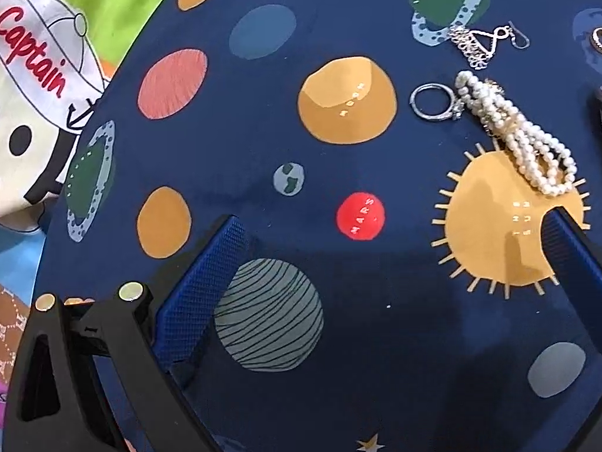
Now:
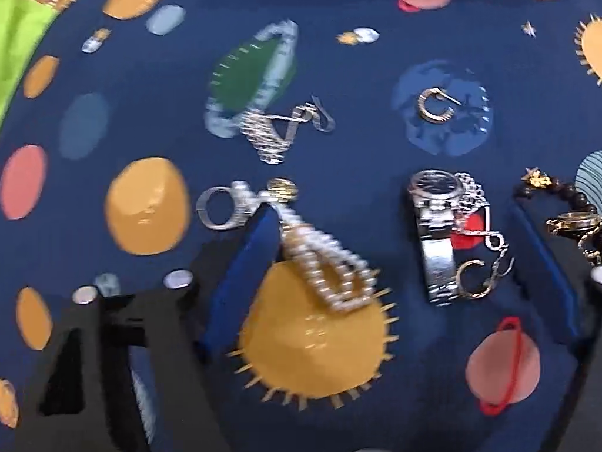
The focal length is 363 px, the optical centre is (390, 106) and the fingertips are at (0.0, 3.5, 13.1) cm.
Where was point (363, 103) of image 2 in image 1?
[549, 31]
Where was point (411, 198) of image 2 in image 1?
out of view
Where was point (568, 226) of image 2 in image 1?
out of view
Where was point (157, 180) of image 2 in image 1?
[362, 76]
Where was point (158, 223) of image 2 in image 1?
[361, 115]
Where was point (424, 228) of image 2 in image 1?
out of view
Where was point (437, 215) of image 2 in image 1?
out of view
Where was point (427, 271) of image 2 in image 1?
out of view
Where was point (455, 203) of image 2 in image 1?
out of view
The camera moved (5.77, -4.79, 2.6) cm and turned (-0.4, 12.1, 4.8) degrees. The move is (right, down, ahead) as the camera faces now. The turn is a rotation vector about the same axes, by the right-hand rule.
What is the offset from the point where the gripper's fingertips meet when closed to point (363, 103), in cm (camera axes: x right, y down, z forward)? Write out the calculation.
In image 1: (549, 31)
Lens distortion: too large to triangulate
Depth by eye ≈ 17.5 cm
Right of the camera = (x - centre x) · depth / focal length = (363 - 390) · 17.5 / 363 = -1.3 cm
Down from the camera = (y - centre y) · depth / focal length = (103 - 106) · 17.5 / 363 = -0.1 cm
From the fingertips = (right, down, depth) - fingertips = (-1.3, -0.1, 17.5) - (0.0, 3.5, 13.1) = (-1.3, -3.6, 4.4) cm
Would closing now pinch that exact spot? no
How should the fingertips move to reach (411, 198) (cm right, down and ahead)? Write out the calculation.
In image 1: out of view, so can't triangulate
Depth by eye ≈ 14.1 cm
Right of the camera = (x - centre x) · depth / focal length = (411 - 390) · 14.1 / 363 = 0.8 cm
Down from the camera = (y - centre y) · depth / focal length = (198 - 106) · 14.1 / 363 = 3.6 cm
From the fingertips = (right, down, depth) - fingertips = (0.8, 3.6, 14.1) - (0.0, 3.5, 13.1) = (0.8, 0.1, 1.0) cm
Would closing now pinch that exact spot? maybe
